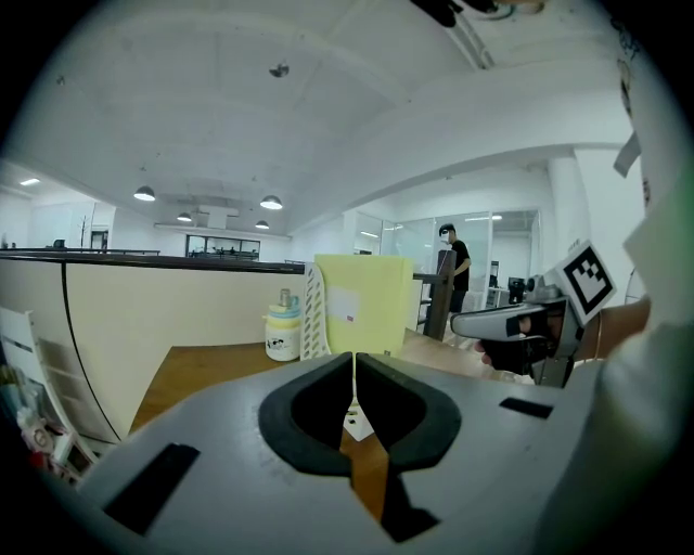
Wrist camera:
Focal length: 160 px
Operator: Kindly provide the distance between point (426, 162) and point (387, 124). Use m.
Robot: 1.15 m
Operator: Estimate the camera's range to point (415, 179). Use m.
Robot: 1.80 m
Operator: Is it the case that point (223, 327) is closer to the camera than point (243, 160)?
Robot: yep
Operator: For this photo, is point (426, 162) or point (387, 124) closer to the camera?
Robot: point (426, 162)
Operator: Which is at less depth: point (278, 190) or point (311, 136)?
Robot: point (311, 136)
